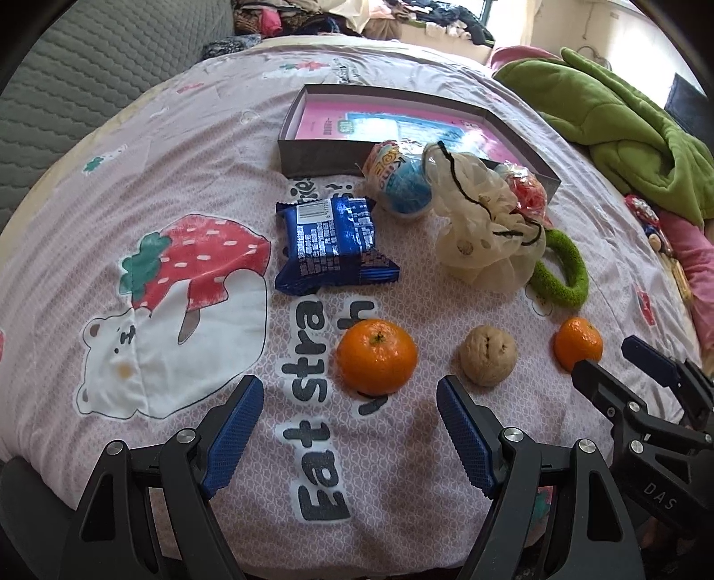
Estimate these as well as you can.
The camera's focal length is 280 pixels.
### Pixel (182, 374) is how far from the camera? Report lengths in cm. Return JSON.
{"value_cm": 12.4}

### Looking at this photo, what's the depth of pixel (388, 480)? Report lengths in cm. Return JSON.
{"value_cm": 10.8}

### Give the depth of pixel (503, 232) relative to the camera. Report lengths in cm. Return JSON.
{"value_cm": 13.0}

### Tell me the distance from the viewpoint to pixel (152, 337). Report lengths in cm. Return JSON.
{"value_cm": 13.1}

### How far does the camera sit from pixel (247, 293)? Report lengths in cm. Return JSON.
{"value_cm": 15.3}

